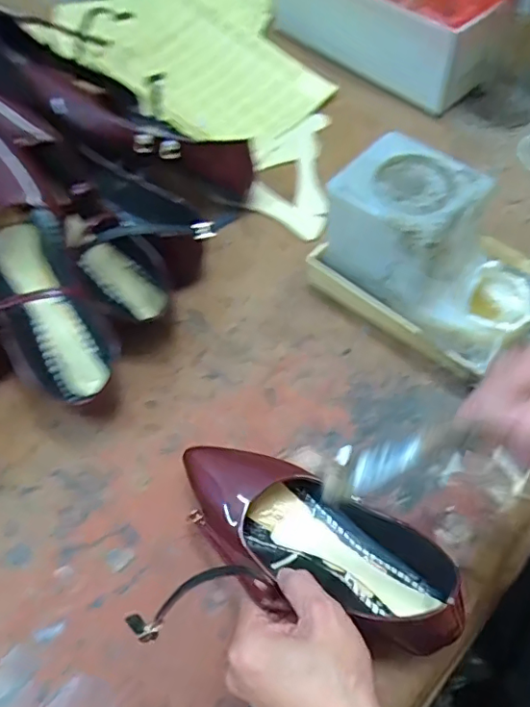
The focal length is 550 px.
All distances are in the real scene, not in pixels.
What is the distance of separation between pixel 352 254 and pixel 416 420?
164mm

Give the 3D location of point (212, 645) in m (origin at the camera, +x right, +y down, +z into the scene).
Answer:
(-0.040, 0.222, 0.395)

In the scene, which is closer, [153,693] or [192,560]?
[153,693]

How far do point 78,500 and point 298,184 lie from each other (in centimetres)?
42.2

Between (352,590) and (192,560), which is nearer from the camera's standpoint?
(352,590)

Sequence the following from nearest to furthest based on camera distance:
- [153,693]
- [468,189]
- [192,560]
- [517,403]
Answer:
[517,403] < [153,693] < [192,560] < [468,189]

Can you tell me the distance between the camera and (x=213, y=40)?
75.1 cm

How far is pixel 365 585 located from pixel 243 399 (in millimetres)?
200

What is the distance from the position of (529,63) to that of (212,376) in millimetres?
524

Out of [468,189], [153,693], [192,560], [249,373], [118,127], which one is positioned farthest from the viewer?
[118,127]

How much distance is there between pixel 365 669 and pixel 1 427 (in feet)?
1.248

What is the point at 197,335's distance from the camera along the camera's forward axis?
1.820ft

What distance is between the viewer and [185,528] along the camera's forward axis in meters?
0.437

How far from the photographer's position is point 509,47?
2.096ft

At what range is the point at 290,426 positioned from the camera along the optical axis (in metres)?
0.485

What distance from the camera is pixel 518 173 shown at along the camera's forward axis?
64.3 cm

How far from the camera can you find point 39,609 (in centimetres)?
41.5

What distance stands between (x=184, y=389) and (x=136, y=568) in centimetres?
16.7

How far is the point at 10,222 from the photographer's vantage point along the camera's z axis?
482 mm

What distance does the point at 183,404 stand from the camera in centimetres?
51.1

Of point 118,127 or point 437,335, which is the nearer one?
point 437,335

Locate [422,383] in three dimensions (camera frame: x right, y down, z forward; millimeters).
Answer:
(148, 28, 495)

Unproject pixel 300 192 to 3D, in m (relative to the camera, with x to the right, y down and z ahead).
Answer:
(0.044, -0.181, 0.656)
